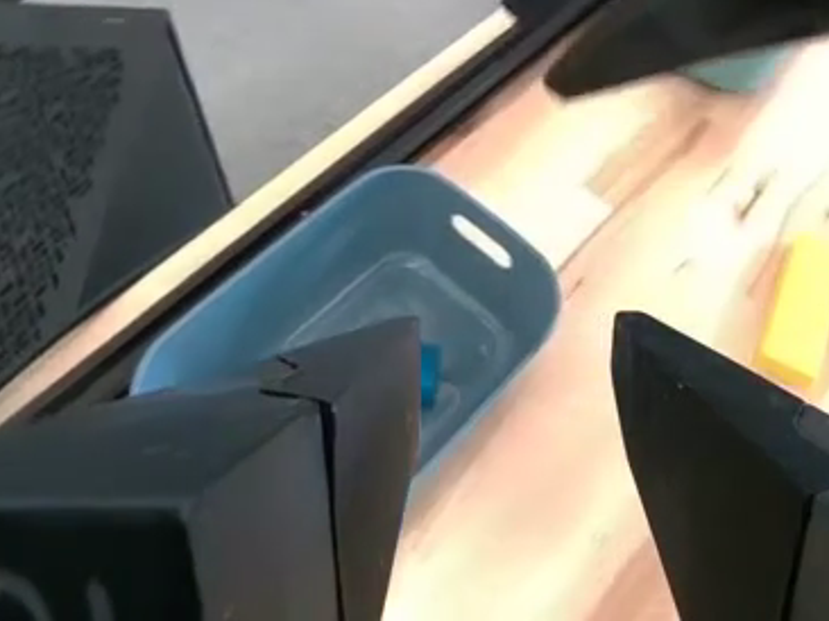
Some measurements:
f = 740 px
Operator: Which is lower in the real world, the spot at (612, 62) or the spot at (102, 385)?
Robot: spot at (102, 385)
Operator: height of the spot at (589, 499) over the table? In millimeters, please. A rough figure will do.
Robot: 0
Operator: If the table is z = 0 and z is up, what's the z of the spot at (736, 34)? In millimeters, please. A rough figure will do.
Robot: 192
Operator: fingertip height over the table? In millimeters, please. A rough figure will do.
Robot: 215
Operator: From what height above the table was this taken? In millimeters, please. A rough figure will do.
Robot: 317
